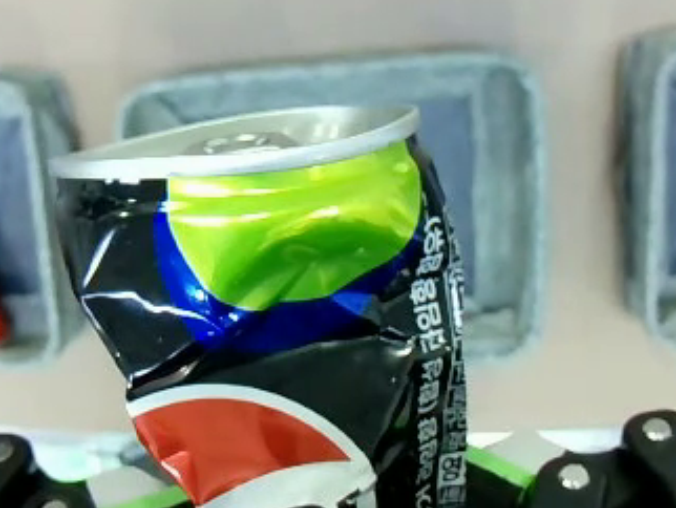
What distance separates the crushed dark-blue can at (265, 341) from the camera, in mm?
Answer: 92 mm.
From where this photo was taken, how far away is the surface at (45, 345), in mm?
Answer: 596 mm.
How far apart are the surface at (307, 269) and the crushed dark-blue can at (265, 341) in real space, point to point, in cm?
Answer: 1.0 cm.
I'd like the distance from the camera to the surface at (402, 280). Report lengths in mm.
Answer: 95 mm.
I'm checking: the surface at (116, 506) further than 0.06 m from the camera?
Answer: Yes.
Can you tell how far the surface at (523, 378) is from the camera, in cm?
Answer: 63.4 cm.
